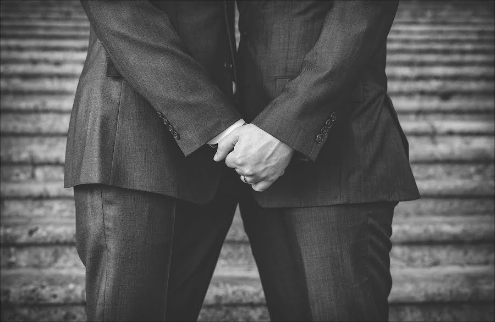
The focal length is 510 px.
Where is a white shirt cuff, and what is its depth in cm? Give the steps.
Location: (226, 132)
Edge pixels: (209, 144), (243, 120)
Size in pixels = √((243 − 209)² + (144 − 120)²) = 42 px
Actual size ≈ 8.0 cm
Depth = focal length × actual size ÷ size in pixels = 510 × 8.0 ÷ 42 = 97.1 cm
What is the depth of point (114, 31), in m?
0.95
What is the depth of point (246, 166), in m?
0.93
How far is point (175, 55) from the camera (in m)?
0.95
